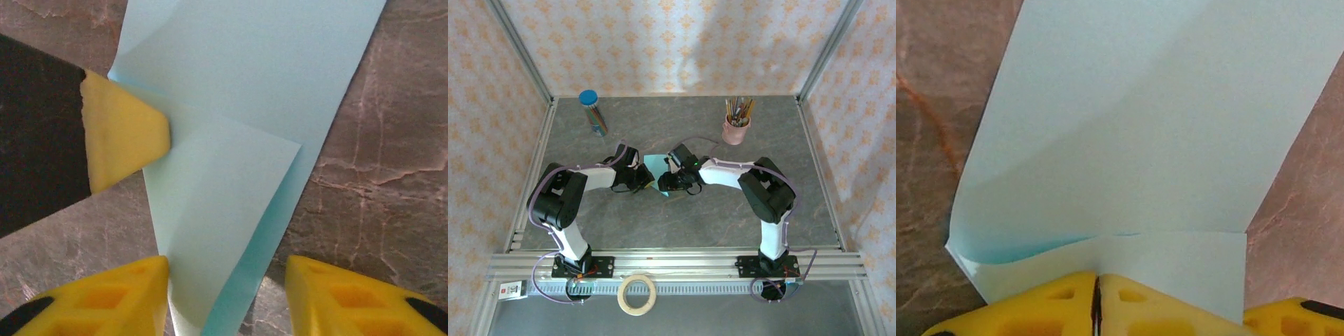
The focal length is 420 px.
### In gripper-forward terms, how far away is the paper at 1179,79 from the tips, in inches?
0.5 inches

### does the gripper's pointing line pass within 0.8 inches of the paper at 1179,79
A. Yes
B. No
B

